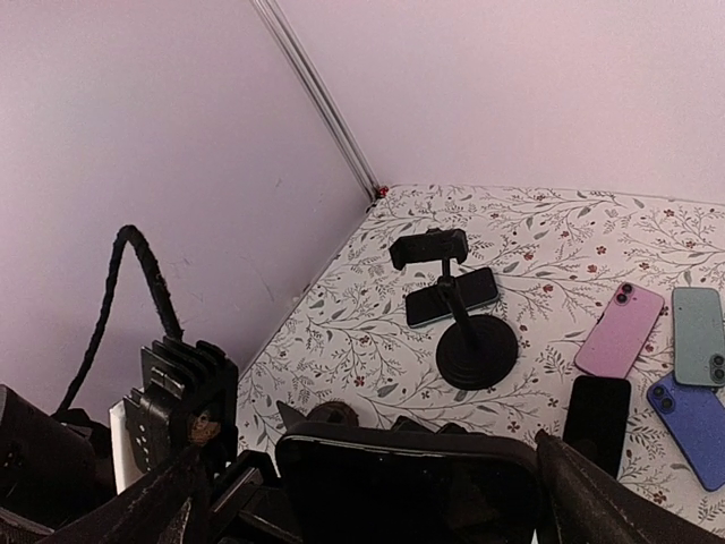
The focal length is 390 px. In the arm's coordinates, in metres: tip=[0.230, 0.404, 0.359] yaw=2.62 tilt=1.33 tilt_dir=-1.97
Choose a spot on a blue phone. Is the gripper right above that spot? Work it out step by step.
Blue phone: pixel (681, 401)
Going straight down, the gripper lands at: (368, 467)
Offset right in the picture ≈ 0.215 m
Offset up in the picture ≈ 0.099 m
Picture right, in the arm's axes = (cos(yaw), sin(yaw)) = (cos(2.62), sin(2.62)) = (-0.867, 0.498)
Picture up, in the arm's axes = (-sin(yaw), cos(yaw)) = (-0.498, -0.867)
Move = offset right × picture right + offset up × picture up = 0.215 × (-0.867, 0.498) + 0.099 × (-0.498, -0.867) = (-0.236, 0.021) m
New position = tip + move = (0.230, 0.404) + (-0.236, 0.021) = (-0.006, 0.425) m
Distance to move = √((-0.236)² + 0.021²) = 0.237 m
Lined up (within 0.02 m)? 0.237 ≥ 0.02, so no
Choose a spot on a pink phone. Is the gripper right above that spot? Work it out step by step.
Pink phone: pixel (607, 354)
Going straight down, the gripper lands at: (368, 467)
Offset right in the picture ≈ 0.156 m
Offset up in the picture ≈ 0.194 m
Picture right, in the arm's axes = (cos(yaw), sin(yaw)) = (cos(2.62), sin(2.62)) = (-0.867, 0.498)
Picture up, in the arm's axes = (-sin(yaw), cos(yaw)) = (-0.498, -0.867)
Move = offset right × picture right + offset up × picture up = 0.156 × (-0.867, 0.498) + 0.194 × (-0.498, -0.867) = (-0.232, -0.091) m
New position = tip + move = (0.230, 0.404) + (-0.232, -0.091) = (-0.002, 0.313) m
Distance to move = √((-0.232)² + (-0.091)²) = 0.249 m
Lined up (within 0.02 m)? 0.249 ≥ 0.02, so no
